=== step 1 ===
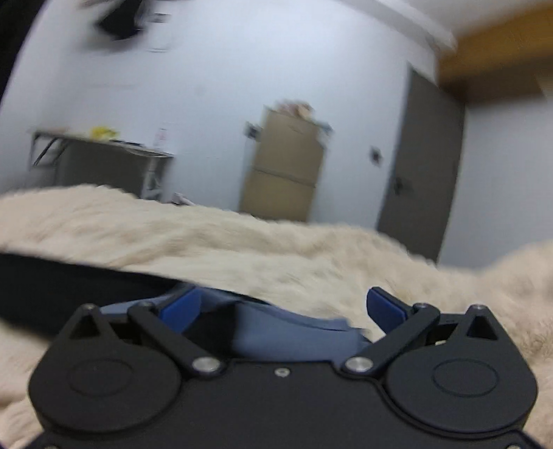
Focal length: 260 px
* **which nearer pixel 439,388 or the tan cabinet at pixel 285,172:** pixel 439,388
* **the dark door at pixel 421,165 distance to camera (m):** 1.9
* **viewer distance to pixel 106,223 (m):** 0.5
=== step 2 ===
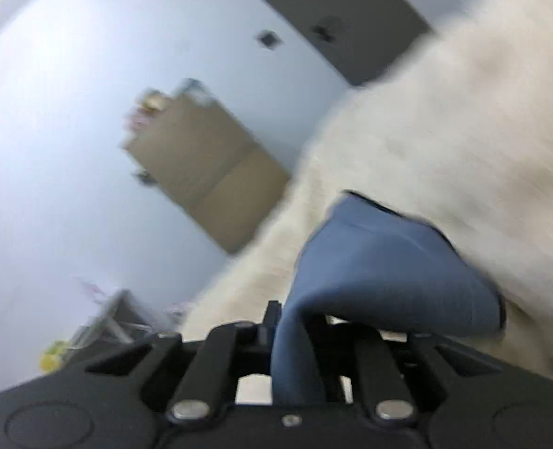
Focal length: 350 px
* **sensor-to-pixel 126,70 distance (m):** 1.5
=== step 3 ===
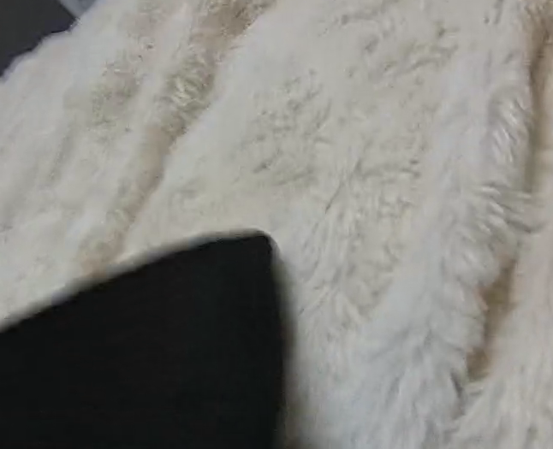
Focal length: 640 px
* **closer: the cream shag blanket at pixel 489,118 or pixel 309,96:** cream shag blanket at pixel 489,118
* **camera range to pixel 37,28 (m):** 1.5
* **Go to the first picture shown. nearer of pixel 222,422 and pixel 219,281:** pixel 222,422
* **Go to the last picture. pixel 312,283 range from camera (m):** 0.2
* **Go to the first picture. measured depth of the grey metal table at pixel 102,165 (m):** 1.5
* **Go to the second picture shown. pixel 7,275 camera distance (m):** 1.4
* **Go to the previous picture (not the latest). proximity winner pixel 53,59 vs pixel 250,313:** pixel 250,313
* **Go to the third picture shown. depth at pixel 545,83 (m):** 0.2
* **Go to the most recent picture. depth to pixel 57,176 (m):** 0.4
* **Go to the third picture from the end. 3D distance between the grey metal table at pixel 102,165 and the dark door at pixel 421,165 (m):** 2.5
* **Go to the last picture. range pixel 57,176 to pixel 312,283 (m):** 0.2
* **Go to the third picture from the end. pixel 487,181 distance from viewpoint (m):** 1.7
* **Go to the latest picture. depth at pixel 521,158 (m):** 0.2
